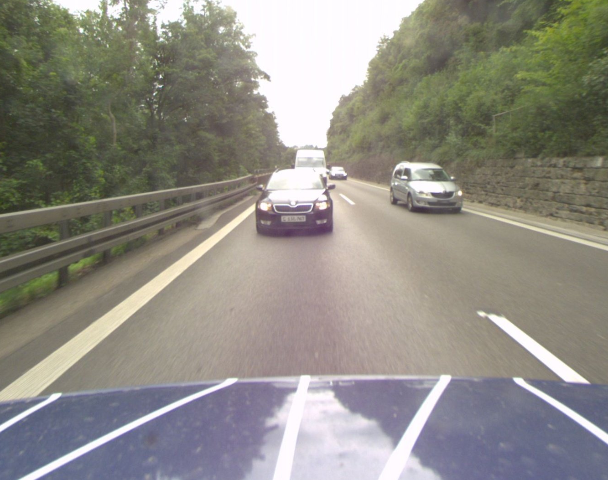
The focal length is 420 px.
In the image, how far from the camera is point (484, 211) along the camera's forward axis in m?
13.6

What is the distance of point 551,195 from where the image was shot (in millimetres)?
11306

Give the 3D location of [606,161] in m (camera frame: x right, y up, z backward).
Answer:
(7.06, 1.83, -9.45)

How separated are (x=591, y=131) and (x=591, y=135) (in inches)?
4.6

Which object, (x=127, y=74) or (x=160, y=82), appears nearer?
(x=127, y=74)

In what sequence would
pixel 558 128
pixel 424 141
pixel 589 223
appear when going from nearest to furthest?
pixel 589 223, pixel 558 128, pixel 424 141

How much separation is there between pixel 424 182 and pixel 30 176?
41.7ft

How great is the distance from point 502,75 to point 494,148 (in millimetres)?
3706

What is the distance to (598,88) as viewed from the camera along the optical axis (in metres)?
9.32

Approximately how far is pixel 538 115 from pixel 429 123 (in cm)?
1219

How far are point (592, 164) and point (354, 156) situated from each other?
5029cm

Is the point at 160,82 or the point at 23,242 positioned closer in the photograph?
the point at 23,242

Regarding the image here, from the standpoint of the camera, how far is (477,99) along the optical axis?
56.9ft

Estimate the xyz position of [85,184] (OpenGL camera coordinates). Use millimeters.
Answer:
(-7205, 1855, -13634)

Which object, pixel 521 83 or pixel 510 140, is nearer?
pixel 510 140

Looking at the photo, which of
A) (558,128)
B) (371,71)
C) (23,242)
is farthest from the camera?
(371,71)

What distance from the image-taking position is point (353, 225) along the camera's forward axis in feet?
35.8

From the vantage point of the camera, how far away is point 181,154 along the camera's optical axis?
89.1 ft

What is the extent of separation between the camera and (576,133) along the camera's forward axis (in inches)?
424

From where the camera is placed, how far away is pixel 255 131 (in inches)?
2547

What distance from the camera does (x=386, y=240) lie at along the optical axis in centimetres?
894

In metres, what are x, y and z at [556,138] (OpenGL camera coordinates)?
(7.18, 2.88, -11.41)

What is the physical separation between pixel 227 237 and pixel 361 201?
8.48 m
